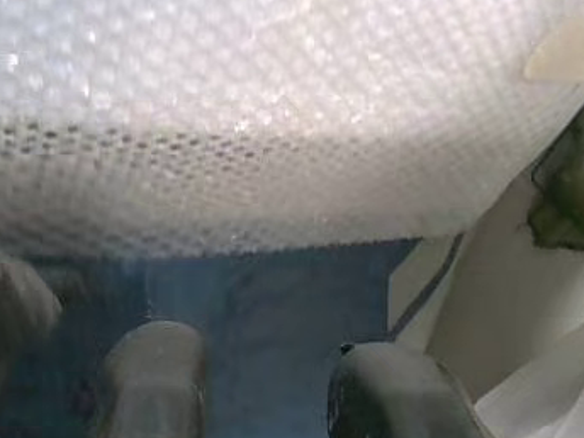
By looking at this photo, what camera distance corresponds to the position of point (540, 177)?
551 mm

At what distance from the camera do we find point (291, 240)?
13.69 inches

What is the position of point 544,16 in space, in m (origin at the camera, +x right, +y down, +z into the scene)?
(0.111, -0.090, 0.332)

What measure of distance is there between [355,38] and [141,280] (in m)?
0.138

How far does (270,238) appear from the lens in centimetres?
33.6

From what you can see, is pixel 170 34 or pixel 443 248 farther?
pixel 443 248

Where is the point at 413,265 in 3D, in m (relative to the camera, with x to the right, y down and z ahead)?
(0.076, 0.031, 0.448)

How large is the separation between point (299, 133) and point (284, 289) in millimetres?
108

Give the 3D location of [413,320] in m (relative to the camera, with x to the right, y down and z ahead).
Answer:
(0.082, 0.070, 0.481)

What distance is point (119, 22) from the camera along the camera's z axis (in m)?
0.223

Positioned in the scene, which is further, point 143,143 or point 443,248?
point 443,248

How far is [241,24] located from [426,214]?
0.197m

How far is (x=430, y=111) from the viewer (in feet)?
1.094

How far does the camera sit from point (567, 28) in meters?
0.348

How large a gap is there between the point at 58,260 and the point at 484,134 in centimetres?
22.6

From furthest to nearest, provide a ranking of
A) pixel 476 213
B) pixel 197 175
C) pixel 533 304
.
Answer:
pixel 533 304 > pixel 476 213 > pixel 197 175

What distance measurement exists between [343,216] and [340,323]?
0.319 feet

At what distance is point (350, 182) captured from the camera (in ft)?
1.108

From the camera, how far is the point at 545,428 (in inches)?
16.95

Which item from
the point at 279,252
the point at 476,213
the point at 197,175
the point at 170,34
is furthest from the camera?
the point at 476,213

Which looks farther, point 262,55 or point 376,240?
point 376,240

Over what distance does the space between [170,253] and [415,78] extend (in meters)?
0.131

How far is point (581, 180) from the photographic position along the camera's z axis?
529 millimetres
